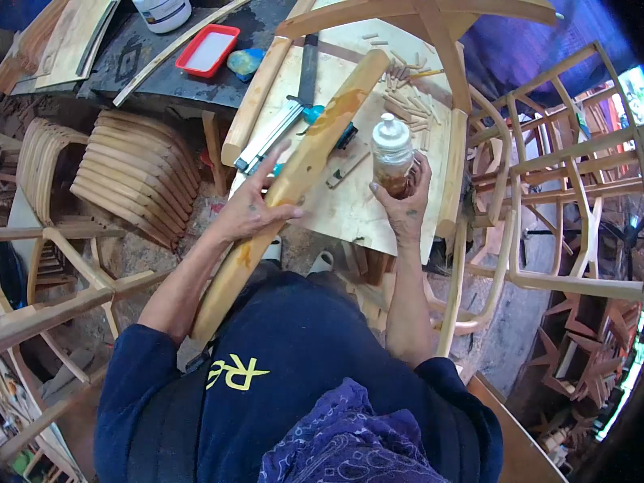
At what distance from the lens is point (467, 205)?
878 mm

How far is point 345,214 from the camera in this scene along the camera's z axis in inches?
21.09

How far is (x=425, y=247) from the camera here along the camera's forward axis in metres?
0.585

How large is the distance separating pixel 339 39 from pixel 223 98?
0.357 metres

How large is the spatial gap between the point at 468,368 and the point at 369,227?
181.5 centimetres

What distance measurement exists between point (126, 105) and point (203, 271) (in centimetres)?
95.6

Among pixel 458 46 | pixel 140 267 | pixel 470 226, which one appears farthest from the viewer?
pixel 140 267

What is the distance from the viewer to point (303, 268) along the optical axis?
134.5cm

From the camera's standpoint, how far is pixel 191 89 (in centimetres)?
47.8

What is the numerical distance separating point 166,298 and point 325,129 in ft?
1.206

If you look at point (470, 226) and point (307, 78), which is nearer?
point (307, 78)

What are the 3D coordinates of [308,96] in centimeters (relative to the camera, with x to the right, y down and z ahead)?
(-2.5, -33.5, 50.4)

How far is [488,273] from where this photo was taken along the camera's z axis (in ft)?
3.229

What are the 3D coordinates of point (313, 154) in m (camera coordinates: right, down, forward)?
(-0.012, -0.139, 0.381)

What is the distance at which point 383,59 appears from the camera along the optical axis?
1.269 feet

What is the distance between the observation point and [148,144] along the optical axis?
0.758 metres

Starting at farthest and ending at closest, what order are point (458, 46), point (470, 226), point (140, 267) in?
point (140, 267) → point (470, 226) → point (458, 46)

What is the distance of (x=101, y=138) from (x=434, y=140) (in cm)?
129.5

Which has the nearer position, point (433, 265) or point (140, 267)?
point (433, 265)

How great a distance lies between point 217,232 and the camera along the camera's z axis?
33.6 centimetres

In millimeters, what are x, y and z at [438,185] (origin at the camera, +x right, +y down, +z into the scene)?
(299, -138, 570)

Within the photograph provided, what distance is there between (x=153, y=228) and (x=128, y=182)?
24.0cm

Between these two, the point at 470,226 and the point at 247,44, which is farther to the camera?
the point at 470,226
